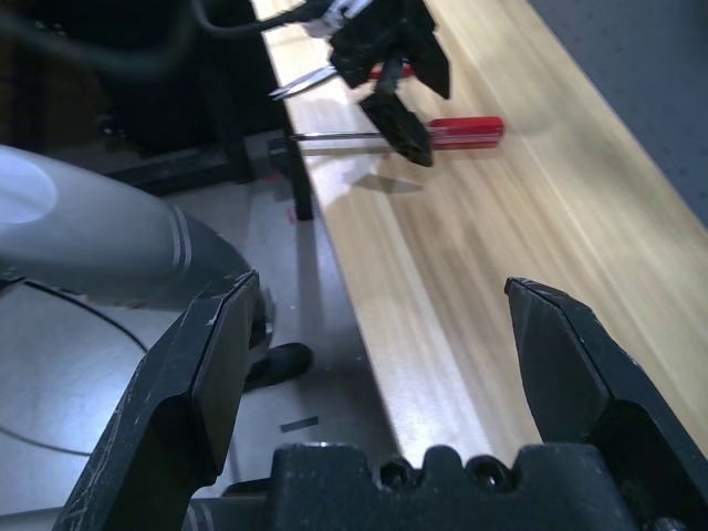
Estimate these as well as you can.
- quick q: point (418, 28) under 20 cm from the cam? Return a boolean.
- false
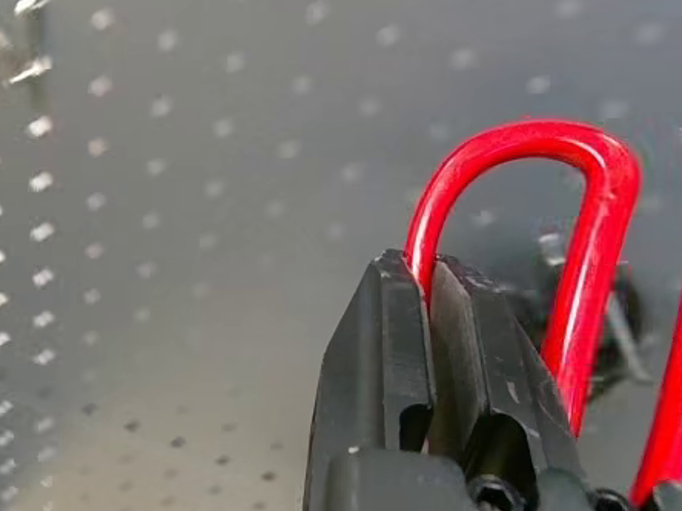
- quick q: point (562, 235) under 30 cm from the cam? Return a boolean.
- true
